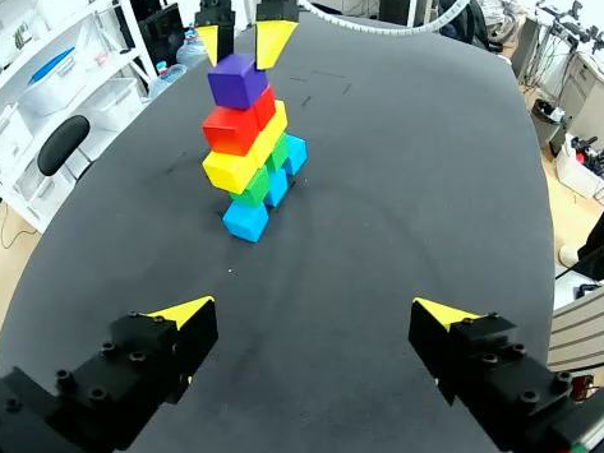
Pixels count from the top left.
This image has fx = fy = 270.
- Looking at this photo, is the spot at x=299, y=405 or the spot at x=494, y=107 farther from where the picture was taken?
- the spot at x=494, y=107
- Which object, the spot at x=437, y=183 or the spot at x=233, y=18, has more distance to the camera?
- the spot at x=437, y=183
- Looking at this photo, what's the depth of the spot at x=349, y=371?
- ~19.6cm
- Does the camera see the spot at x=494, y=170 from a shorter distance than the spot at x=233, y=176? Reply YES or NO.
- NO
